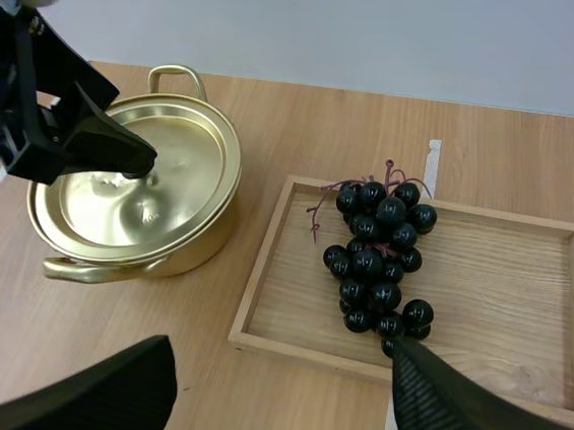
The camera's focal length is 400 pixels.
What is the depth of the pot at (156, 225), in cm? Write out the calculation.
Real size ≈ 17.7 cm
Edge pixels: (53, 278), (229, 121)
Size in pixels = √((229 - 53)² + (278 - 121)²) = 236 px
Depth = focal length × real size / size in pixels = 400 × 17.7 / 236 = 30.0 cm
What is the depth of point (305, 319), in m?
0.314
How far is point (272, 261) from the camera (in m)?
0.340
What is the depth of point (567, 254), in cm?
32.6
